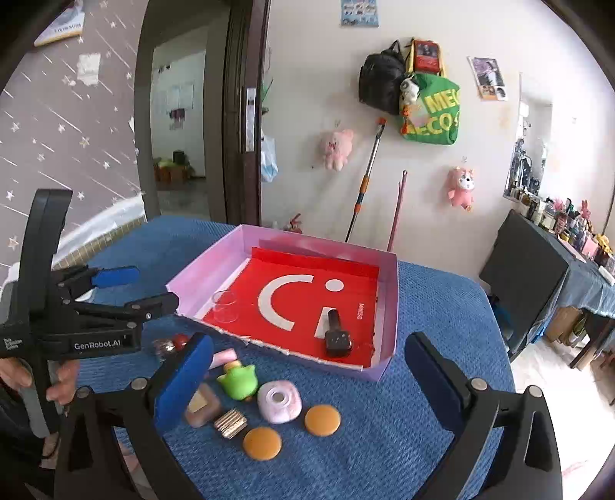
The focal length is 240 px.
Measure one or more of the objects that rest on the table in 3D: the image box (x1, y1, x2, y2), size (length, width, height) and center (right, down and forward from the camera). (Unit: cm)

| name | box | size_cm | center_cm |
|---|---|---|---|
| green toy figure | [217, 361, 258, 400] | [4.3, 4.2, 3.5] | [-7.8, 15.1, 23.4] |

